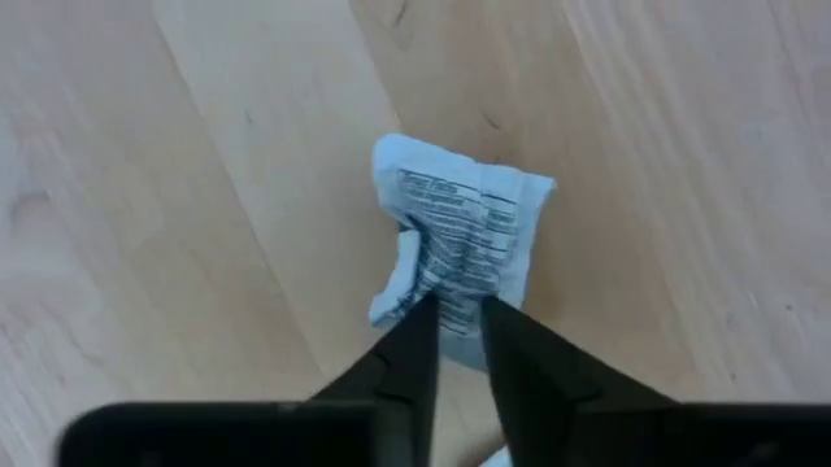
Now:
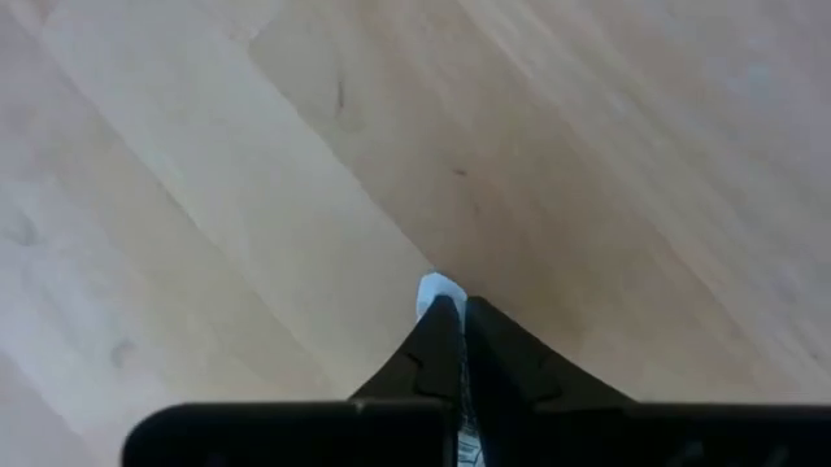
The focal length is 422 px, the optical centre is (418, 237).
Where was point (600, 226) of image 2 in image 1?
[603, 217]
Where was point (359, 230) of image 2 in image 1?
[374, 151]
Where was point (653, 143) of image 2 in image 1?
[669, 157]
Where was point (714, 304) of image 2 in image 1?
[674, 314]
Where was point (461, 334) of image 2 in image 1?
on the gripper
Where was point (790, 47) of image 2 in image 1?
[792, 114]
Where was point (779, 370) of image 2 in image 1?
[705, 384]
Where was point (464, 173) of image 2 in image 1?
[498, 128]
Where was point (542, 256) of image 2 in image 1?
[544, 230]
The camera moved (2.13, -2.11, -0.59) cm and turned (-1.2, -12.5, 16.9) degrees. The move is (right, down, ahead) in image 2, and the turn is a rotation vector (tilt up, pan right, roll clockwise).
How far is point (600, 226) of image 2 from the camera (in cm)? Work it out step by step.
In image 1: (603, 217)
Lens distortion: small
Corrected for the turn = (603, 217) rotated by (1.2, 12.5, -16.9) degrees = (708, 130)
Disparity in x = 708 − 600 = 108 px
Pixels from centre = 708 − 418 = 290 px
Depth = (focal length × move right − pixels from centre × move ahead) / disparity = (422 × 2.13 − 290 × (-0.59)) / 108 = (898.86 − (-171.1)) / 108 = 1069.96 / 108 = 9.9 cm
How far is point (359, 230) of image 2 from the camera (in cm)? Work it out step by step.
In image 1: (374, 151)
Lens distortion: small
Corrected for the turn = (374, 151) rotated by (1.2, 12.5, -16.9) degrees = (441, 145)
Disparity in y = 145 − 230 = -85 px
Pixels from centre = 145 − 237 = -92 px
Depth = (focal length × move down − pixels from centre × move ahead) / disparity = (422 × (-2.11) − (-92) × (-0.59)) / (-85) = (-890.42 − 54.28) / (-85) = -944.7 / (-85) = 11.1 cm
